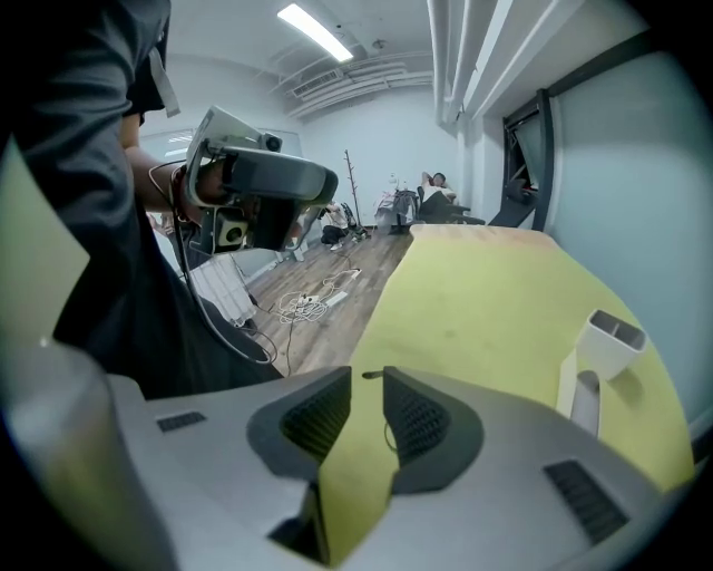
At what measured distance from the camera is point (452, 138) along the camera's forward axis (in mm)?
2100

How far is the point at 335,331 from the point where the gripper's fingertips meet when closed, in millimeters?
1273

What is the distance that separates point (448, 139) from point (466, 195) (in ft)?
3.38

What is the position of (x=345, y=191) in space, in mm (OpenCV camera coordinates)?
(-331, -1863, 3196)

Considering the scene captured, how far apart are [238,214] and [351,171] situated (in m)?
3.53

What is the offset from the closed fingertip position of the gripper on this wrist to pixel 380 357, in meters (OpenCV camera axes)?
(0.039, 0.078, 0.166)

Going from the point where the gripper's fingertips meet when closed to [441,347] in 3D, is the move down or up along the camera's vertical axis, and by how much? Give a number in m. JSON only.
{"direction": "down", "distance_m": 0.063}

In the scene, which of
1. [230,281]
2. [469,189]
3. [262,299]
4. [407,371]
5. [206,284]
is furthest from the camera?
[469,189]

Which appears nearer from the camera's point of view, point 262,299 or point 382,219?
point 262,299

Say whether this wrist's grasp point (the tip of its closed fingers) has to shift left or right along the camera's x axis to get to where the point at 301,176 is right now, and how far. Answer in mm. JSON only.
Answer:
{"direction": "left", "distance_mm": 33}

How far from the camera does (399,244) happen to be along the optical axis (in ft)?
8.77

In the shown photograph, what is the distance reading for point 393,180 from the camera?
2.80 m

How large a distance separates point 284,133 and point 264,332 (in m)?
3.62

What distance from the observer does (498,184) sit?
159.8 cm

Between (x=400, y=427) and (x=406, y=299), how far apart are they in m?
0.33

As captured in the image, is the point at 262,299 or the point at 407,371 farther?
the point at 262,299

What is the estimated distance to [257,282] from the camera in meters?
2.23

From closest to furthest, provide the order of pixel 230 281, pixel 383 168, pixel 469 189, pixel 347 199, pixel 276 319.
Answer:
pixel 230 281
pixel 276 319
pixel 469 189
pixel 383 168
pixel 347 199

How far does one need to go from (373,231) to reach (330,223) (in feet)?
3.24

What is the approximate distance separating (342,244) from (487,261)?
2659 mm

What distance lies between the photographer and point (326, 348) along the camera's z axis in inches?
46.46

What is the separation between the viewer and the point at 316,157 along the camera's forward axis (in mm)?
3037

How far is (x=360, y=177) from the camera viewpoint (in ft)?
9.78

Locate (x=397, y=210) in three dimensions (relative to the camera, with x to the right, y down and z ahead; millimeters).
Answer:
(611, -1239, 2742)

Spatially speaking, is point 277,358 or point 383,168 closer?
point 277,358

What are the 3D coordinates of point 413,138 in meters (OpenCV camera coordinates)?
(0.906, -2.493, 2.328)

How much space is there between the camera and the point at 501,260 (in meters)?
0.47
